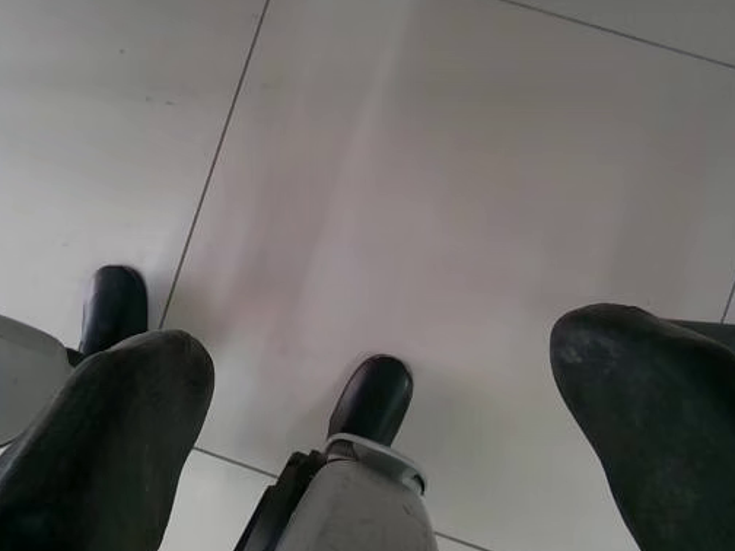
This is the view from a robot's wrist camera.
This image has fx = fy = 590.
Looking through the camera, the surface at (390, 82) is about 64.0 centimetres away.
The distance between the lens and the surface at (257, 59) is 64.1 centimetres.
The range from the camera to the surface at (35, 146) is 64.4 centimetres.
By my estimate, the surface at (492, 347) is 63.5 centimetres from the camera.
The surface at (264, 268) lies at roughly 63.9 centimetres from the camera.
From the viewpoint of this photo, the surface at (76, 344) is 63.6 centimetres away.
